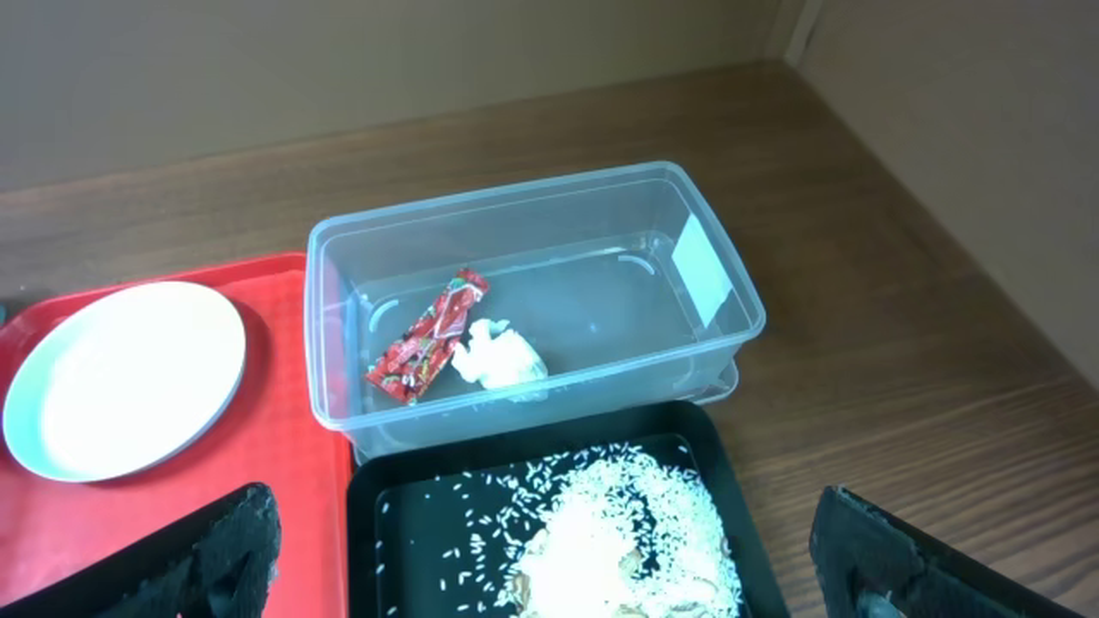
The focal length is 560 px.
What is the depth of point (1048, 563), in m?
0.39
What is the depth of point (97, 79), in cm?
54.2
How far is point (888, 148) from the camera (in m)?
0.63
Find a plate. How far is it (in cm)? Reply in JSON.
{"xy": [127, 378], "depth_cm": 47.0}
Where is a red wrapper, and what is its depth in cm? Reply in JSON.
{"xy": [402, 375], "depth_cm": 45.5}
